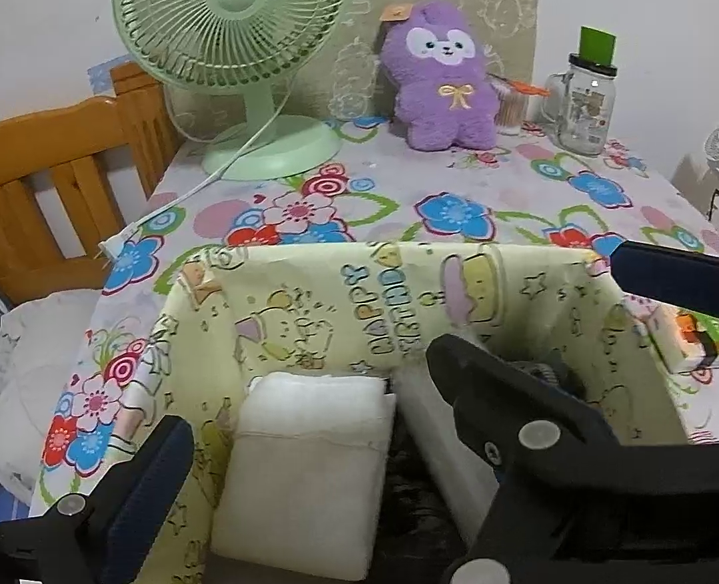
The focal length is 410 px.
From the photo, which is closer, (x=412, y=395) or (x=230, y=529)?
(x=230, y=529)

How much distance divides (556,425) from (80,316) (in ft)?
1.572

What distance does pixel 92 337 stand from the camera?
0.269m

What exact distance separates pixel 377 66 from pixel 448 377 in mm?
563

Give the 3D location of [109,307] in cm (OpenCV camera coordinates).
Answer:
(-20.5, 1.1, 29.2)

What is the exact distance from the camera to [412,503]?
148 mm

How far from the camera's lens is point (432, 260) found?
0.587ft

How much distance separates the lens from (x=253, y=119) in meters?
0.448

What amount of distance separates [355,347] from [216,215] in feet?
0.820

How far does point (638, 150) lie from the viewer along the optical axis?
66.7 cm

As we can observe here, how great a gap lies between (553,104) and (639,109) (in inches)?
11.60

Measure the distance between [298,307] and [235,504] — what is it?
0.311 feet

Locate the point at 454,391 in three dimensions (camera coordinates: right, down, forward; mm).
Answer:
(23, 24, 96)

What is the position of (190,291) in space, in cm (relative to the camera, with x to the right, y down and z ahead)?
(-7.2, -0.1, 16.5)

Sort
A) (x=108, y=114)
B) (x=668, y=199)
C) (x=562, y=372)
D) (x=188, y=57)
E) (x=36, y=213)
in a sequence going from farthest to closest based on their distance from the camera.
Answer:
(x=36, y=213) > (x=108, y=114) > (x=668, y=199) > (x=188, y=57) > (x=562, y=372)

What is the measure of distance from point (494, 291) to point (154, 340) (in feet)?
0.491

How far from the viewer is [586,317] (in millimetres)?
173

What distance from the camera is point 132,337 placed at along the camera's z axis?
268mm

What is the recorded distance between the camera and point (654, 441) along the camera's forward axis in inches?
4.55

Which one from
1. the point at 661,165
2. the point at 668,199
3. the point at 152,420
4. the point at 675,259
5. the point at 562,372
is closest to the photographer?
the point at 675,259

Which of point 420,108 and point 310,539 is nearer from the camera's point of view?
point 310,539

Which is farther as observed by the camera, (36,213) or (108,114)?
(36,213)

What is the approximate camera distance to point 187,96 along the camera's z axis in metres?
0.524
